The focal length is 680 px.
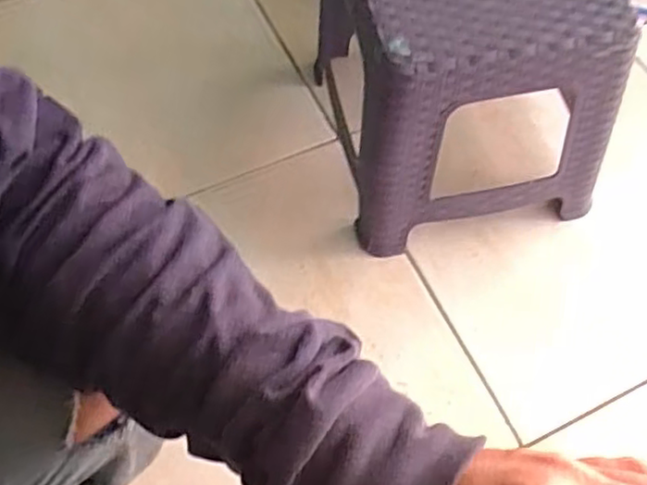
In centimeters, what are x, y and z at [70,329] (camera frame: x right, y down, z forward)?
(-9.5, 3.3, 26.8)

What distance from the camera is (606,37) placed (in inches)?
21.21

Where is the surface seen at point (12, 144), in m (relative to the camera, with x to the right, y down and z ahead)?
(-0.119, -0.038, 0.273)

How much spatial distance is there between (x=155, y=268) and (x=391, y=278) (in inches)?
17.96

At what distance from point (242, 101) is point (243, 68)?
1.60 inches

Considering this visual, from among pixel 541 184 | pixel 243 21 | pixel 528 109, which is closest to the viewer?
pixel 541 184

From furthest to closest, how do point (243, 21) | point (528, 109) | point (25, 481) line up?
point (243, 21) > point (528, 109) > point (25, 481)

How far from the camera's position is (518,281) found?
2.421 feet

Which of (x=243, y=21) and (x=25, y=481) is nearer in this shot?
(x=25, y=481)

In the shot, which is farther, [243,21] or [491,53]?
[243,21]

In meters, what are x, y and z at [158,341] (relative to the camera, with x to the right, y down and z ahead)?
(-0.062, 0.037, 0.264)

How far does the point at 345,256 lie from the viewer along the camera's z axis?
72.9cm

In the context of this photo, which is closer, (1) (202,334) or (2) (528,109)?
(1) (202,334)

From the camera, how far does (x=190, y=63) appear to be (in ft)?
2.989

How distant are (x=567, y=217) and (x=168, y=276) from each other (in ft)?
1.882

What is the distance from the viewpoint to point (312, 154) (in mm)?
813

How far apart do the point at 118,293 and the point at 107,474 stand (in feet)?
0.532

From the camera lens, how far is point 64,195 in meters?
0.279

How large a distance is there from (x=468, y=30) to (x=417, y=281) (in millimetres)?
263

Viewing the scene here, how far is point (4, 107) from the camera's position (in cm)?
27.5

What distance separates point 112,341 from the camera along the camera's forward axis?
0.875 feet

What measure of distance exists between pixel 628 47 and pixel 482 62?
13.3 centimetres

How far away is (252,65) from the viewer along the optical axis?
0.880 m
